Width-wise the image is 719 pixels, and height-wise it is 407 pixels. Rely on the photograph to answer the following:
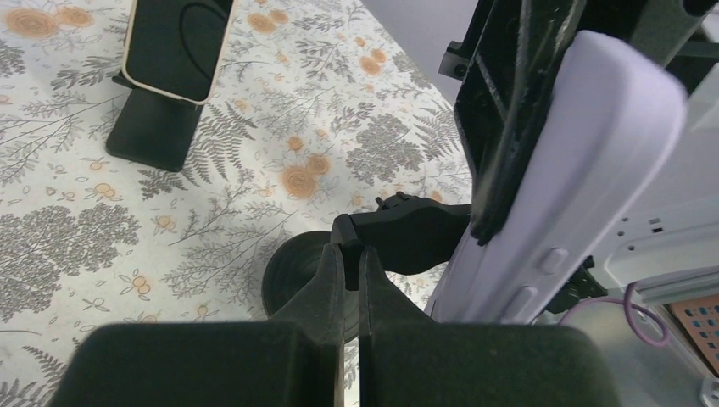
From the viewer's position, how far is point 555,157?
0.075 m

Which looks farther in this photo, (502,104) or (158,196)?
(158,196)

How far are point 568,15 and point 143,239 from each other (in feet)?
1.162

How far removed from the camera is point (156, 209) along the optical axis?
0.347 metres

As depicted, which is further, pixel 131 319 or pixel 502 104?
pixel 131 319

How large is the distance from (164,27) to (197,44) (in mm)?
27

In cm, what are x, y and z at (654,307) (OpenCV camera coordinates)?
(57.5, 19.6, 70.6)

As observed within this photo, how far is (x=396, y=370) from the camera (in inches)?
1.26

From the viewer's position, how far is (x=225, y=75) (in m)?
0.457

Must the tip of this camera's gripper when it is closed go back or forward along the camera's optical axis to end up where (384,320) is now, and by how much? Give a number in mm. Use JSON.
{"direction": "back", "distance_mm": 72}

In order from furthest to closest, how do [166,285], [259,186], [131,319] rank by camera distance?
[259,186] → [166,285] → [131,319]

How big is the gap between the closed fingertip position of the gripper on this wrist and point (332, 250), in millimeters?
17

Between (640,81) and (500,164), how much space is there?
0.040 m

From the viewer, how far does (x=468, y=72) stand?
0.148m

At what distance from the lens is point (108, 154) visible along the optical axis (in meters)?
0.347

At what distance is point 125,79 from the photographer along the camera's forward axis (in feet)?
1.062

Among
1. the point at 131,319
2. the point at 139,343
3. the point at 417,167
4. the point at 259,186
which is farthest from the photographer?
the point at 417,167

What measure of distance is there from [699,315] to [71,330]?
0.934 m

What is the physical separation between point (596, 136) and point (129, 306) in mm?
350

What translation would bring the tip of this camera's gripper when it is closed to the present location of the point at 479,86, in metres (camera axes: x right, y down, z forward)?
(0.049, -0.067, -0.005)

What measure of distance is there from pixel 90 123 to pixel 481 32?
1.228 ft

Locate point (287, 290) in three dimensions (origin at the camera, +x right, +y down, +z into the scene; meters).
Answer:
(-0.070, 0.079, 0.347)

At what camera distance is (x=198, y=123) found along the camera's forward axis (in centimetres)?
40.8

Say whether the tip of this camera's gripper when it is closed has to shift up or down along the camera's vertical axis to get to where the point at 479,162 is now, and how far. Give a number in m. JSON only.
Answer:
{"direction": "up", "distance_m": 0.035}

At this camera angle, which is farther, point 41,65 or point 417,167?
point 417,167

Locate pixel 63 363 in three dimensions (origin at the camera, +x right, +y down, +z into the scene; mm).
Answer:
(-221, 116, 268)

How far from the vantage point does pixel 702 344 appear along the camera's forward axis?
681 millimetres
